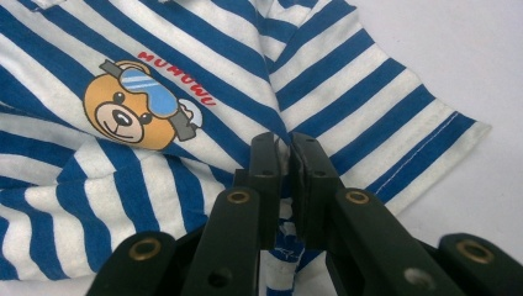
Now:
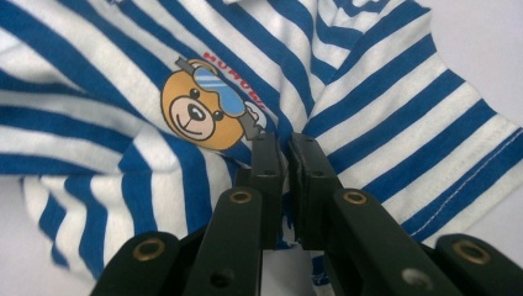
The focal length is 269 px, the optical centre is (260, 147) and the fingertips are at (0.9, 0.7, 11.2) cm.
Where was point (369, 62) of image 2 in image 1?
[304, 57]
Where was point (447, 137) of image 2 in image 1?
[386, 122]
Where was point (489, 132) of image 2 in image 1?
[427, 117]
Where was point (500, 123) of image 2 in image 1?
[438, 108]
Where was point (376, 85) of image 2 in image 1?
[311, 79]
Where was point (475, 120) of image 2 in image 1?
[415, 105]
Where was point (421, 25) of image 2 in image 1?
[350, 22]
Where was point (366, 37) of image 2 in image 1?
[301, 32]
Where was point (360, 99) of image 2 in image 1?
[296, 91]
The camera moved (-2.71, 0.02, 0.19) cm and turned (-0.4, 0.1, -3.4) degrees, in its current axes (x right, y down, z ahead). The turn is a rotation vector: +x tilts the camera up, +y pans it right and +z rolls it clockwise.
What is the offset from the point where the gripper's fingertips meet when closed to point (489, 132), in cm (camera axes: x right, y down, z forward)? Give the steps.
In image 1: (427, 117)
Lens distortion: small
Corrected for the turn = (427, 117) rotated by (0.4, -0.1, 3.4) degrees = (428, 125)
Disparity in x = 428 - 489 = -61 px
Pixels from centre = 428 - 260 = 168 px
Depth = (focal length * move right - pixels from centre * move ahead) / disparity = (269 * (-2.71) - 168 * 0.19) / (-61) = (-728.99 - 31.92) / (-61) = -760.91 / (-61) = 12.5 cm
Right of the camera = (x - centre x) * depth / focal length = (489 - 260) * 12.5 / 269 = 10.6 cm
Down from the camera = (y - centre y) * depth / focal length = (132 - 147) * 12.5 / 269 = -0.7 cm
From the fingertips = (right, down, depth) - fingertips = (10.6, -0.7, 12.5) - (0.9, 0.7, 11.2) = (9.7, -1.4, 1.3) cm
If I closed now, would that point be between the fingertips? no
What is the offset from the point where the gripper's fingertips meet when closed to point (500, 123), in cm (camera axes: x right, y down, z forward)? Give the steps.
In image 1: (438, 108)
Lens distortion: small
Corrected for the turn = (438, 108) rotated by (0.4, -0.1, 3.4) degrees = (440, 117)
Disparity in x = 440 - 500 = -60 px
Pixels from centre = 440 - 260 = 180 px
Depth = (focal length * move right - pixels from centre * move ahead) / disparity = (269 * (-2.71) - 180 * 0.19) / (-60) = (-728.99 - 34.2) / (-60) = -763.19 / (-60) = 12.7 cm
Right of the camera = (x - centre x) * depth / focal length = (500 - 260) * 12.7 / 269 = 11.3 cm
Down from the camera = (y - centre y) * depth / focal length = (123 - 147) * 12.7 / 269 = -1.1 cm
From the fingertips = (right, down, depth) - fingertips = (11.3, -1.1, 12.7) - (0.9, 0.7, 11.2) = (10.4, -1.8, 1.5) cm
If I closed now, would that point be between the fingertips? no
